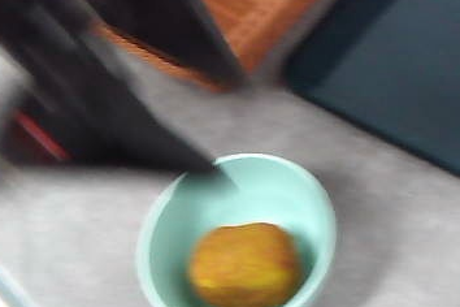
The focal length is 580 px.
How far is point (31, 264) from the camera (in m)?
0.453
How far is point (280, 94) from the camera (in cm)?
45.8
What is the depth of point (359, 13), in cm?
46.7
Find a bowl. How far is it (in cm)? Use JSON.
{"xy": [259, 186], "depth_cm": 39.6}
